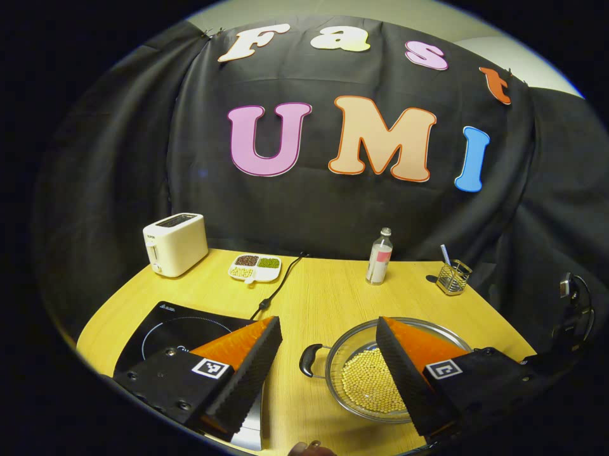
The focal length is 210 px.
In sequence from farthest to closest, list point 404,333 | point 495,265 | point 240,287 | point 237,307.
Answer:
1. point 495,265
2. point 240,287
3. point 237,307
4. point 404,333

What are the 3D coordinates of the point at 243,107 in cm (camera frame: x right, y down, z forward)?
(-23.5, -49.3, 59.0)

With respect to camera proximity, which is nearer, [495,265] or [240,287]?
[240,287]

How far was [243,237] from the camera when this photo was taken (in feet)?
2.512

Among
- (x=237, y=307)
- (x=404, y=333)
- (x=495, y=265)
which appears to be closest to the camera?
(x=404, y=333)

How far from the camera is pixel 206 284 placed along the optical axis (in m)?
0.505

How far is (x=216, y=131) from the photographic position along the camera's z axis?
63.6cm

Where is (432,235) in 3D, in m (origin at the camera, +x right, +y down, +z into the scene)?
(0.485, 0.029, 0.659)

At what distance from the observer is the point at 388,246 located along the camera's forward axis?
517 mm

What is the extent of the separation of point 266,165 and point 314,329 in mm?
576

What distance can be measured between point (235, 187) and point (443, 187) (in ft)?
2.446

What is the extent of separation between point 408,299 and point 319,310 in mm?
252

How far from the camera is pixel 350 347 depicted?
0.264m

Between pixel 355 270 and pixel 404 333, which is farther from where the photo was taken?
pixel 355 270

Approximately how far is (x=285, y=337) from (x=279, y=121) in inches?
27.61

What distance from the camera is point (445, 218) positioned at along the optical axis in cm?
62.4

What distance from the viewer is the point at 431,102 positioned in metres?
0.466

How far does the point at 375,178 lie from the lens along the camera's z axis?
0.605 m

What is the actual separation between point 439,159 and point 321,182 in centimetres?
41.8

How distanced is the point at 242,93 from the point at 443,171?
0.790m

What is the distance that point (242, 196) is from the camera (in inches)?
28.08

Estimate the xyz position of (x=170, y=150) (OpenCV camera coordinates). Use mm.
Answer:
(-576, -367, 655)

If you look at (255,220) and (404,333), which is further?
(255,220)
